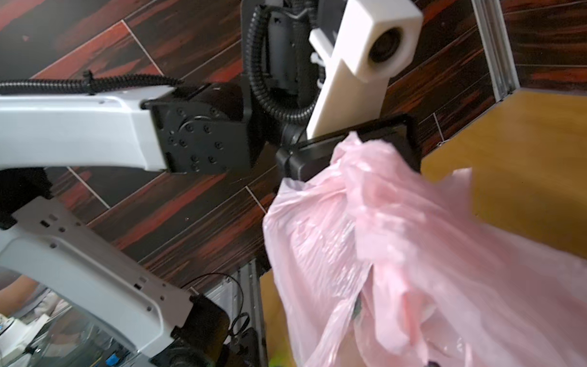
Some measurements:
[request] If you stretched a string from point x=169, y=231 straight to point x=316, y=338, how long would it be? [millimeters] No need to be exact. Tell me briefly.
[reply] Looks like 620 mm.
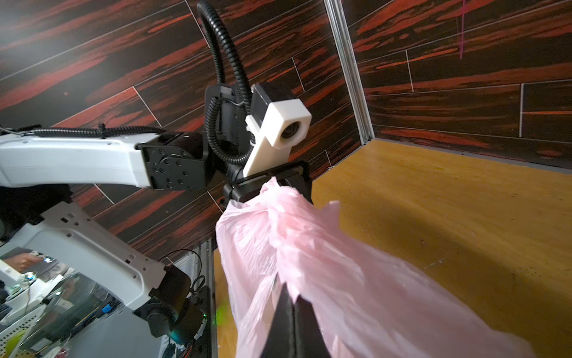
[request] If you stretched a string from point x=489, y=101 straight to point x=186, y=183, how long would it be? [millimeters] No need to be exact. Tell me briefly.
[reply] Looks like 613 mm.
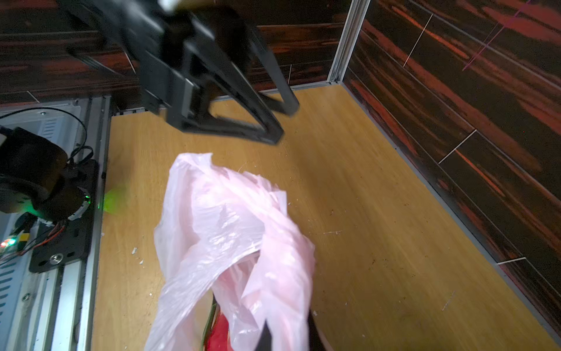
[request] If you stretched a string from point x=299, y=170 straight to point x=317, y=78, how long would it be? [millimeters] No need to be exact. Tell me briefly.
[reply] Looks like 449 mm.
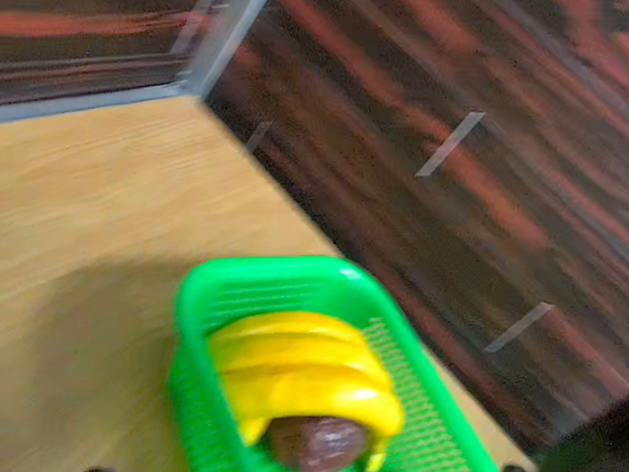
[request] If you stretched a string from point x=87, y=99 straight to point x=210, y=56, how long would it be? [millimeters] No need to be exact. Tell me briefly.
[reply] Looks like 215 mm.
